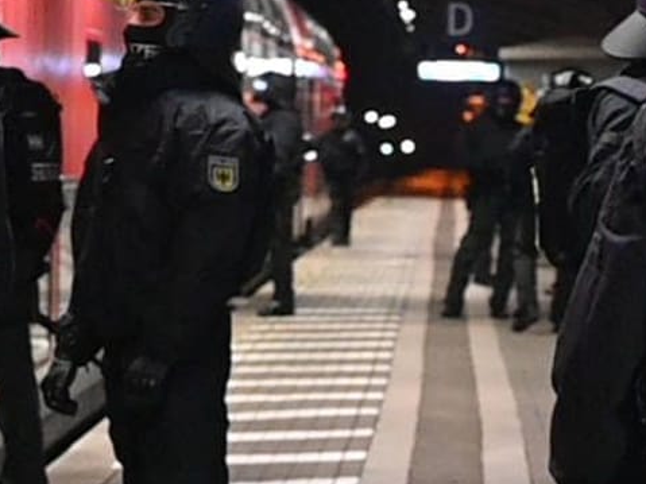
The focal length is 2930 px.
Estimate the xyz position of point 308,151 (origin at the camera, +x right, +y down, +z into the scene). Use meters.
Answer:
(-0.14, -0.86, 27.81)

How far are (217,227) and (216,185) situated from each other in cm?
11

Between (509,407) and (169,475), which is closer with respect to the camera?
(169,475)

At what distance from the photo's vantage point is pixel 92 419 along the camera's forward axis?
15.5 meters

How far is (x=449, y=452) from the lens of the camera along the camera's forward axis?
14.6m

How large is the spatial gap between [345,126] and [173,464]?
2885 centimetres

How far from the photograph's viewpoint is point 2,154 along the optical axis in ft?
23.5

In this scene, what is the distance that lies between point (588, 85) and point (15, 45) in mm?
4186

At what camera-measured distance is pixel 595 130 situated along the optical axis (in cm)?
732

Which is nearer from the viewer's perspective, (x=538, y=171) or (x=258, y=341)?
(x=538, y=171)

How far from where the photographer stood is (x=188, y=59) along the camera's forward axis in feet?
24.7

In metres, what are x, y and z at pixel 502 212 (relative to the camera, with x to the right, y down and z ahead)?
(1.36, -0.23, 22.34)

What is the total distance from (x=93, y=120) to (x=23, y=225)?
20.7 ft

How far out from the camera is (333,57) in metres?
46.8

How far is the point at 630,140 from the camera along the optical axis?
4.73 m

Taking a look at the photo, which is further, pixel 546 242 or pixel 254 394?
pixel 254 394

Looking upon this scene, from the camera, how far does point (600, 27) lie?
2648 inches

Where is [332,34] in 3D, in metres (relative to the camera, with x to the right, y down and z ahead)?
(0.19, -4.28, 60.61)

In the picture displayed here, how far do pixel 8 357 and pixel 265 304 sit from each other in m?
15.0

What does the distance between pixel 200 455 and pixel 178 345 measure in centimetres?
34

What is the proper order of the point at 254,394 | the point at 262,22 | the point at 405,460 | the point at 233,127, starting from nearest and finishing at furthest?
the point at 233,127 < the point at 405,460 < the point at 254,394 < the point at 262,22

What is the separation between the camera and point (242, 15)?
7.75 m

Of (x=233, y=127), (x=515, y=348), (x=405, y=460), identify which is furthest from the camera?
(x=515, y=348)
